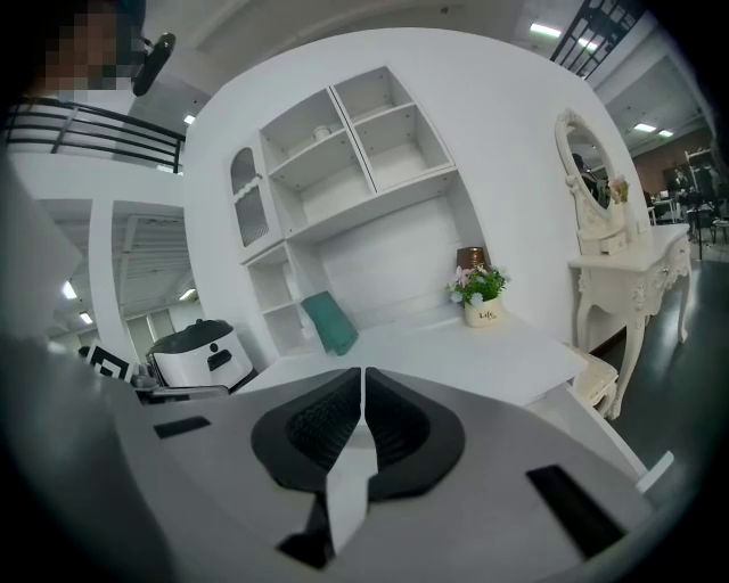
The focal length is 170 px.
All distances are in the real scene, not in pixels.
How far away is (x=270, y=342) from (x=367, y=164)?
85.9 cm

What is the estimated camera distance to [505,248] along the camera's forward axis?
2.150 ft

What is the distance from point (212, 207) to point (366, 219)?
1293mm

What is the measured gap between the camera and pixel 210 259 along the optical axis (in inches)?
43.76

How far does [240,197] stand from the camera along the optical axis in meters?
0.656

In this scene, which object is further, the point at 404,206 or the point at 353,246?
the point at 353,246

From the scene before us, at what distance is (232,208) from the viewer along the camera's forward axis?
2.221 feet

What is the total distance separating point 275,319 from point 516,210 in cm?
127.2

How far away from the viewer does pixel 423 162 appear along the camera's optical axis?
682 millimetres

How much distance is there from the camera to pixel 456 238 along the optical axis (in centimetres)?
71.2

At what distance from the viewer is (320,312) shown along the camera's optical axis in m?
0.635

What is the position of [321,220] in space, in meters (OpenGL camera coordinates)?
(-0.161, 0.243, -0.595)

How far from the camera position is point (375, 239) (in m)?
0.795

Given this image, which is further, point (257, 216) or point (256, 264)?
point (256, 264)

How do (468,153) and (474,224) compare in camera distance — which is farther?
(468,153)

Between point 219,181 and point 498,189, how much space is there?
182.3 cm

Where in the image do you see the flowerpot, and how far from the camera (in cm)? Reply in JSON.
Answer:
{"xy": [486, 313], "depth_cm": 44.1}

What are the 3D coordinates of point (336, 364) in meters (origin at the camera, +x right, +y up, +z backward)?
(-0.101, -0.270, -0.560)
